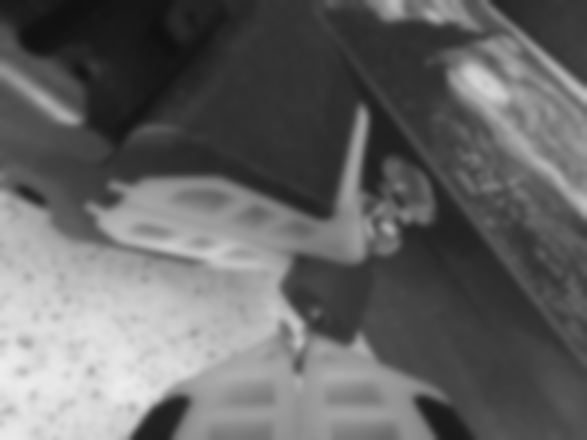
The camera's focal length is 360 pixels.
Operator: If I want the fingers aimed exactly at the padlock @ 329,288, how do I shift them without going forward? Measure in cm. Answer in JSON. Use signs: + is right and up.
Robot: {"right_cm": 0.7, "up_cm": 1.9}
